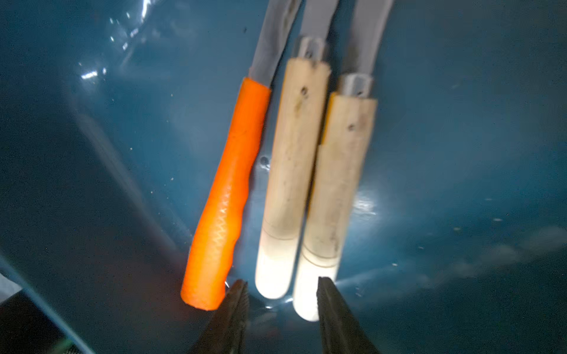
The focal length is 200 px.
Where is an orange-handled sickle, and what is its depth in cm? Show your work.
Location: (217, 232)
Opposite edges: (198, 308), (255, 81)
Span in pixels = √((255 − 198)² + (308 − 81)²) = 234 px
Physical span ≈ 14.2 cm
Distance = focal length × physical span / span in pixels = 200 × 14.2 / 234 = 12.1 cm
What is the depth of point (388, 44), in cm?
9.3
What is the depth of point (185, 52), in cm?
11.0
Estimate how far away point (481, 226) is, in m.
0.112
